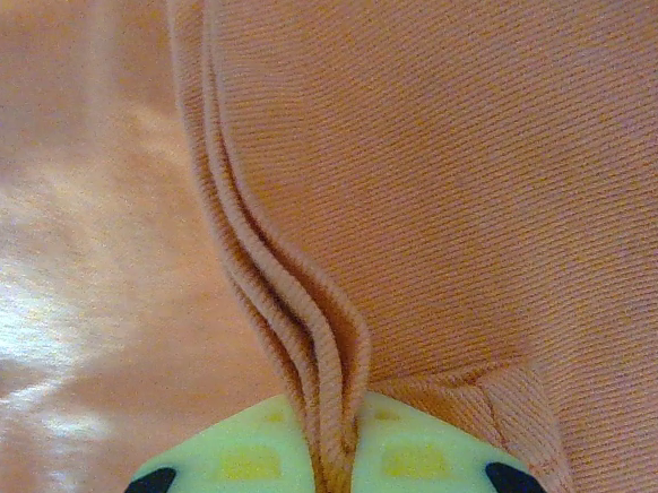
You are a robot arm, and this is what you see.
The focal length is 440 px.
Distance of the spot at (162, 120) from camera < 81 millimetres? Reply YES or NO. NO
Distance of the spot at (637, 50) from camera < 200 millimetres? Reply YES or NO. YES
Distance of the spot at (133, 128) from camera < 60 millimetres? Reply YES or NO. NO
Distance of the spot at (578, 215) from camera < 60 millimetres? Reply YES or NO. NO
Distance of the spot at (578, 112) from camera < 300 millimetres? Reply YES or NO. YES
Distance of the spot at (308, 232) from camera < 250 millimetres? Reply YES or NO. YES
